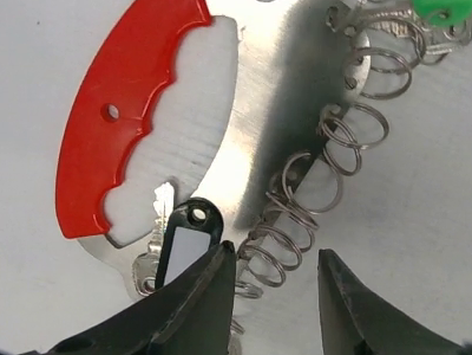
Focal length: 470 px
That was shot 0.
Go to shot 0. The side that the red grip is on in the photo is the left.
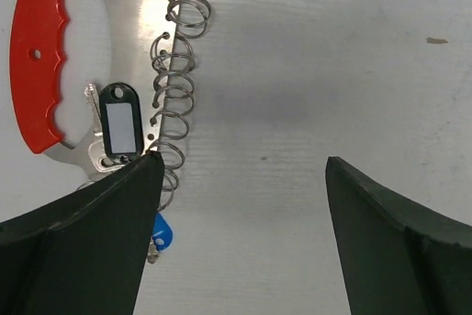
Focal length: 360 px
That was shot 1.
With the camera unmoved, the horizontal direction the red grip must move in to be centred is right.
